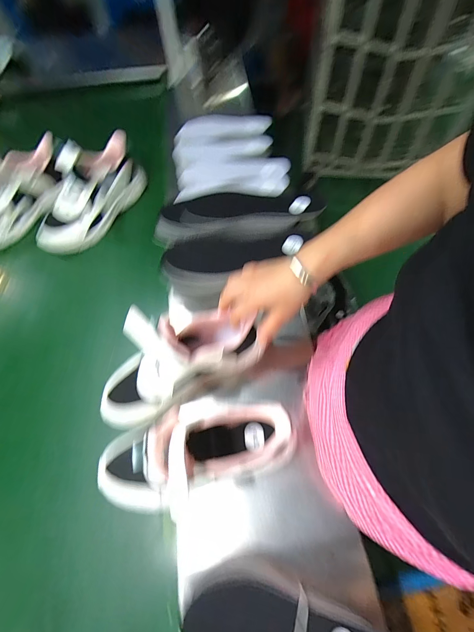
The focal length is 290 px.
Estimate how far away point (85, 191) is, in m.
0.574
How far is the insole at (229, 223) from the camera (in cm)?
51.4
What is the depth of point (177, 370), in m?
0.344
